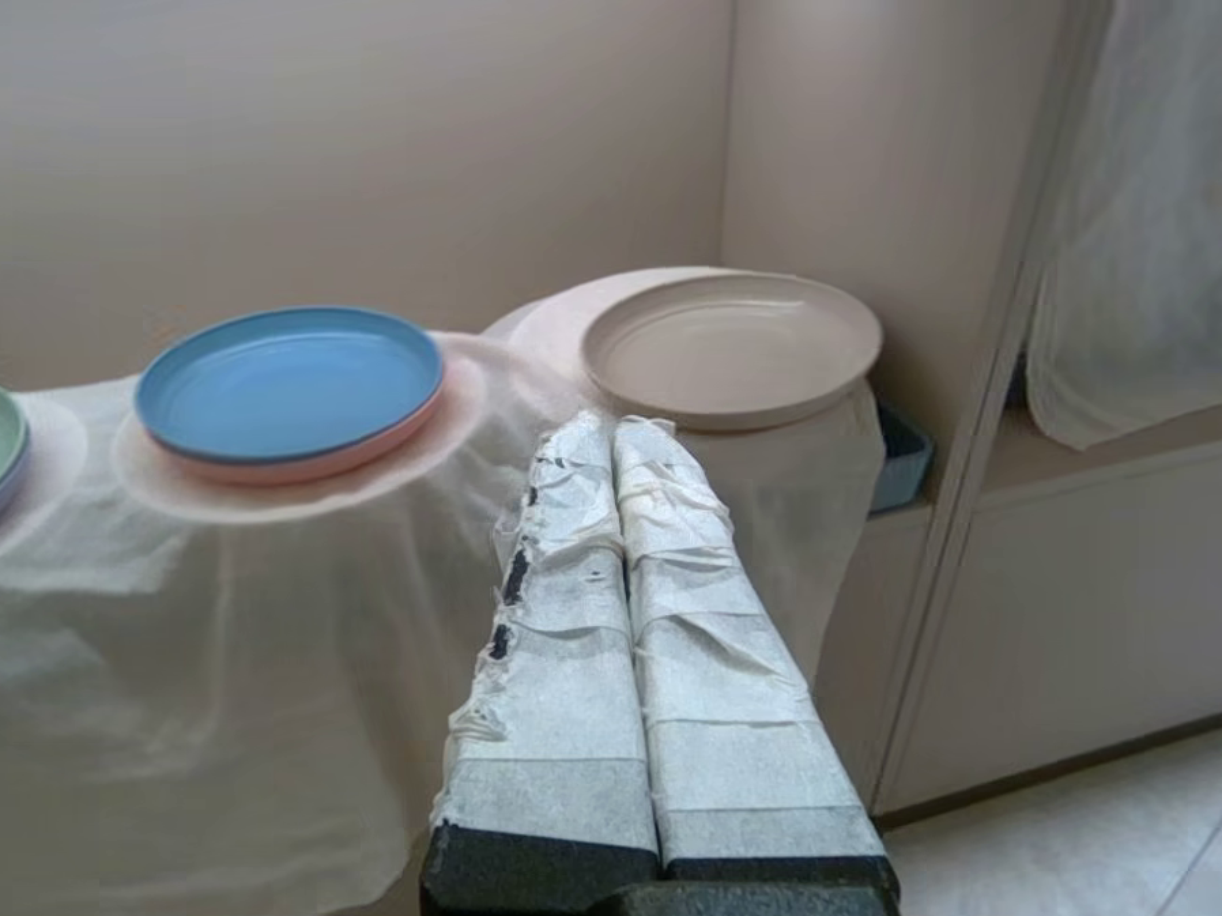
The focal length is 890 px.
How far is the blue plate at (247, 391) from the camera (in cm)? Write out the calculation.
Actual span ≈ 19.6 cm
Edges: (136, 410), (440, 359)
Span in pixels = √((440 − 136)² + (410 − 359)²) = 308 px
Depth = focal length × actual span ÷ span in pixels = 890 × 19.6 ÷ 308 = 56.6 cm
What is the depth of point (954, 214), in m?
0.526
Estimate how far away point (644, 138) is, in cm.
78.2
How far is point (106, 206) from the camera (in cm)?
69.4
